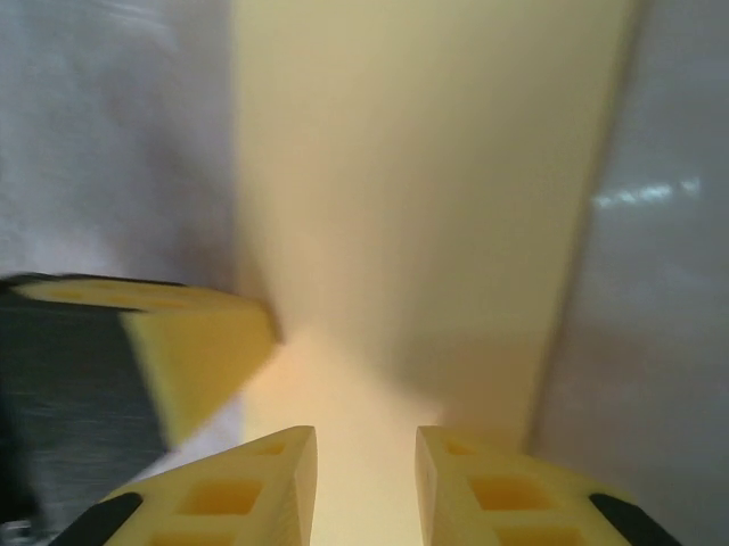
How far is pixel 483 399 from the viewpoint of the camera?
0.091 meters

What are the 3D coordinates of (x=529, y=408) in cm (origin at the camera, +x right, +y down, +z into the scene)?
(3.1, 2.5, 8.5)

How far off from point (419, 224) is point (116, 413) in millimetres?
73

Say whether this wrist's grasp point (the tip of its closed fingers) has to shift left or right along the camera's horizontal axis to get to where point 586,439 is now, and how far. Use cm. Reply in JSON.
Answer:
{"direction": "right", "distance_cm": 3.9}

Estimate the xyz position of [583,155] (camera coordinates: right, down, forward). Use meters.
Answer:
(0.034, -0.019, 0.070)

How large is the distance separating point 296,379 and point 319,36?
8.9 centimetres

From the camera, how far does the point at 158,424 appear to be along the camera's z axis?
0.304 ft

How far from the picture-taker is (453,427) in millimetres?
98

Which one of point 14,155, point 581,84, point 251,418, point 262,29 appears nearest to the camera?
point 581,84

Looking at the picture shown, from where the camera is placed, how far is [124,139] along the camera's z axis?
0.164 metres

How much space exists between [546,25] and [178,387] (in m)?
0.095

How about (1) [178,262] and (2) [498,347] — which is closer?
(2) [498,347]

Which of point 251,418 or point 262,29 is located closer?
point 262,29

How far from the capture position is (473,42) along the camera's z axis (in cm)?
7.7

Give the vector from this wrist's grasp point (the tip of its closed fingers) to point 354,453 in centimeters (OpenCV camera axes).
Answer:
(-0.3, 1.2, 2.7)

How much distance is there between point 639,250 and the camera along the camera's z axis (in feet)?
0.222

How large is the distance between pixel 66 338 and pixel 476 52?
0.095 m

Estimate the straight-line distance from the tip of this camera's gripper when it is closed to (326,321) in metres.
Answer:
0.035

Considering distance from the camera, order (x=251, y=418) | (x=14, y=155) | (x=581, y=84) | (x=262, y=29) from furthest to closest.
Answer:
(x=14, y=155), (x=251, y=418), (x=262, y=29), (x=581, y=84)

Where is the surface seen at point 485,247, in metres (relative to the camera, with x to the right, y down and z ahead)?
(0.023, -0.006, 0.084)

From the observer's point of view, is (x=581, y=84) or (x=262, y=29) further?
(x=262, y=29)

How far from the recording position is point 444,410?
98 millimetres

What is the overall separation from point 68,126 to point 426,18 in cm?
18.2

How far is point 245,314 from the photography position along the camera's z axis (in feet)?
0.388

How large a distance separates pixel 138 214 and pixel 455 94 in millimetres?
137

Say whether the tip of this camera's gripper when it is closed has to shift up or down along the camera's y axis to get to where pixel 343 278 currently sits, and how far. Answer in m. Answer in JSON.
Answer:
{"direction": "up", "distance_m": 0.035}

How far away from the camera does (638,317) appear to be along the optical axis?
0.229ft
